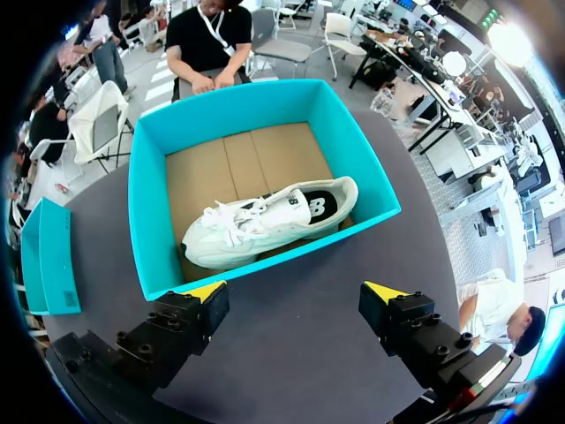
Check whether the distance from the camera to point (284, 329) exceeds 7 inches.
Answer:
Yep
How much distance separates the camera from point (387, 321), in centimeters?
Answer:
7.5 centimeters
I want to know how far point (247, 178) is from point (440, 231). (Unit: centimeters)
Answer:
55.5 centimeters
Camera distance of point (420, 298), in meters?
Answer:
0.071 meters
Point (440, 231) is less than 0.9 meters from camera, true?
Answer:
Yep
